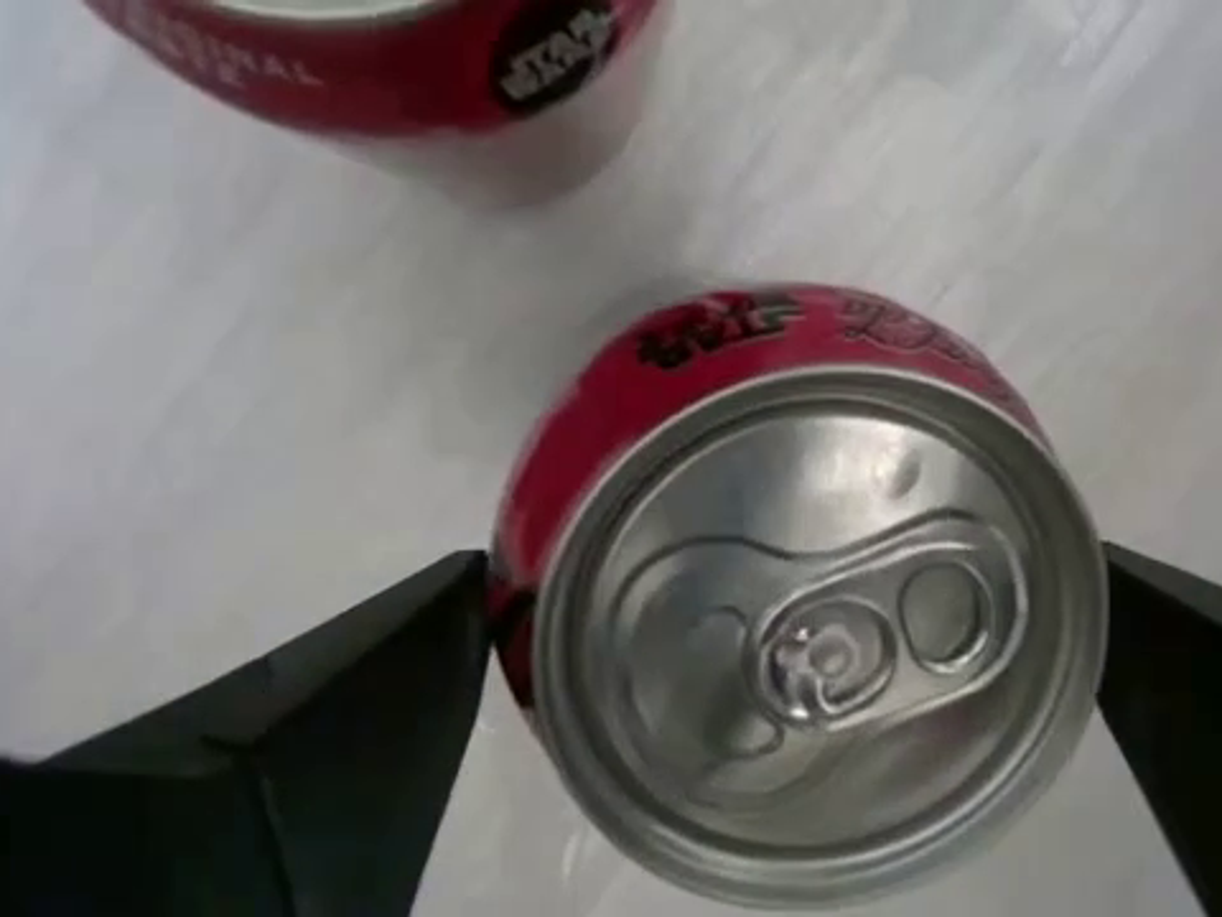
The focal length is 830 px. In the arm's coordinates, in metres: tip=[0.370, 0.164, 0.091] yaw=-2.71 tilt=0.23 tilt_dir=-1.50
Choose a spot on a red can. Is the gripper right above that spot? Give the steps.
Red can: at (795, 612)
Spot straight below the gripper: (776, 592)
Gap right in the image: about -0.002 m
Gap up in the image: about 0.005 m, after correcting for the viewing angle (in raw pixels, the point is below the landing spot)
Image right, in the arm's axes = (cos(yaw), sin(yaw)) = (cos(-2.71), sin(-2.71)) = (-0.908, -0.418)
Image up, in the arm's axes = (-sin(yaw), cos(yaw)) = (0.418, -0.908)
Move = gap right * image right + gap up * image up = -0.002 * (-0.908, -0.418) + 0.005 * (0.418, -0.908) = (0.004, -0.004) m
Target = tip + move = (0.370, 0.164) + (0.004, -0.004) = (0.374, 0.160) m
Distance to move = sqrt(0.004^2 + (-0.004)^2) = 0.006 m
Lined up (within 0.02 m)? 0.006 < 0.02, so yes
